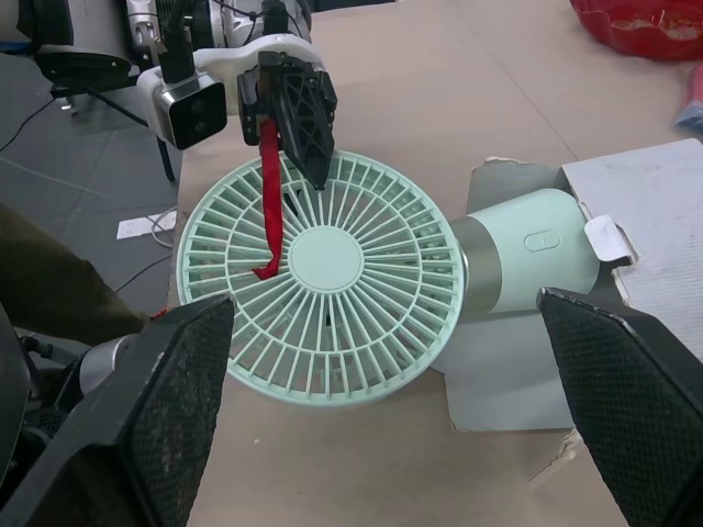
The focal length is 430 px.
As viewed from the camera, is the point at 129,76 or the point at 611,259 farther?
the point at 129,76

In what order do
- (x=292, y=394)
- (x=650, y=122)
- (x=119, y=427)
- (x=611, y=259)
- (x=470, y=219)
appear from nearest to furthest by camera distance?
(x=119, y=427), (x=292, y=394), (x=611, y=259), (x=470, y=219), (x=650, y=122)

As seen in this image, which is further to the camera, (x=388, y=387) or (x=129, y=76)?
(x=129, y=76)

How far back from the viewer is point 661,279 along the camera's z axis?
215 millimetres

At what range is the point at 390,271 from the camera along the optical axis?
0.716 feet

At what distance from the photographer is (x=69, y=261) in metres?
0.825

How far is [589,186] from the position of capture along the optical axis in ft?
0.862

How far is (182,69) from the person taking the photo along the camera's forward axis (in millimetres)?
247

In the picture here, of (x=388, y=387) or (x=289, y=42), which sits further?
(x=289, y=42)

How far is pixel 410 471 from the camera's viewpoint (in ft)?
0.802

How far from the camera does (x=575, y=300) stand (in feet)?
0.284

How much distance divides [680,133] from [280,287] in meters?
0.434

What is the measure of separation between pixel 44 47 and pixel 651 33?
56.3cm

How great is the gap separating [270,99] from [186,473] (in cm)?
22.6

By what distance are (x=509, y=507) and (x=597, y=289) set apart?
135 mm

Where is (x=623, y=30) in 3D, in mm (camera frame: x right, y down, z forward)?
(302, -261, 474)

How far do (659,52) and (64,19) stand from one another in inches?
22.24

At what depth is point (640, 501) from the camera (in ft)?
0.216

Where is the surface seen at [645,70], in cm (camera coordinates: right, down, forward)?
(33.4, -22.0, 48.5)

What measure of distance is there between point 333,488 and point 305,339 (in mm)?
104

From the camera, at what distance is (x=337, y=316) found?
0.673ft

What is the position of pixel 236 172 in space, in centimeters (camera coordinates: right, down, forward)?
(-6.2, -4.8, 22.9)

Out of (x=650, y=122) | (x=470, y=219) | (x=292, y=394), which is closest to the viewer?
(x=292, y=394)
